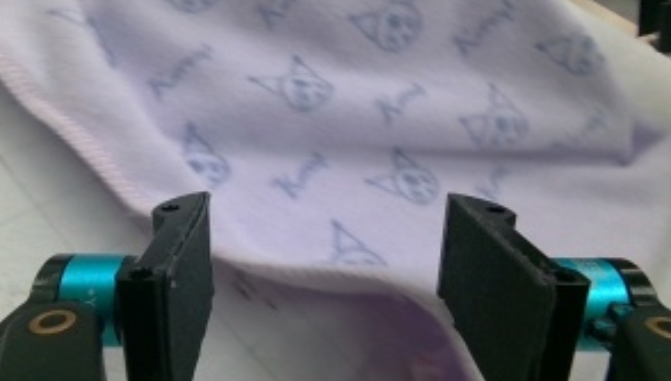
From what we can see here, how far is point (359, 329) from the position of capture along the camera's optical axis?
0.471 feet

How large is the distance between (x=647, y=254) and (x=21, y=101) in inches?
9.31

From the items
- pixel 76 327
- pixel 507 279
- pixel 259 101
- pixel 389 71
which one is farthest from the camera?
pixel 389 71

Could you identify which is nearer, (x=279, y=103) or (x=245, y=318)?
(x=245, y=318)

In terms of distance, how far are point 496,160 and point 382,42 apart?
0.07 metres

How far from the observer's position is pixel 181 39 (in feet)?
0.56

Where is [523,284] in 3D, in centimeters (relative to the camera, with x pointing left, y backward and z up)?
(-2.8, -7.8, -1.4)

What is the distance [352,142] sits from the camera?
0.18 metres

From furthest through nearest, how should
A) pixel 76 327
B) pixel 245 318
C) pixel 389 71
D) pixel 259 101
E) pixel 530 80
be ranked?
1. pixel 530 80
2. pixel 389 71
3. pixel 259 101
4. pixel 245 318
5. pixel 76 327

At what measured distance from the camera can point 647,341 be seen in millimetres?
68

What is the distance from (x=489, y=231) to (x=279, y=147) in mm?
99

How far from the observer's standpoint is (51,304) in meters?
0.07

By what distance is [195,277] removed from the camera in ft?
0.27

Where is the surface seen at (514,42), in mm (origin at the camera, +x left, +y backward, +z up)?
(-72, -213, 60)

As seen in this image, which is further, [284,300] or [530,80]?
[530,80]

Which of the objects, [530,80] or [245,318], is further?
[530,80]

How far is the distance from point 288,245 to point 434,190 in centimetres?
6.9

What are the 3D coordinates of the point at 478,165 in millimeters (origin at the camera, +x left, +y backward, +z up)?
(-56, -206, 10)

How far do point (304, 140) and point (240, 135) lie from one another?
23mm

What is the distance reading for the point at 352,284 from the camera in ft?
0.40

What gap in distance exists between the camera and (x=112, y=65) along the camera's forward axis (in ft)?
0.54

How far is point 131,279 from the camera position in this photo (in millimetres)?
67

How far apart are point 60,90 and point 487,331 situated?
5.56 inches
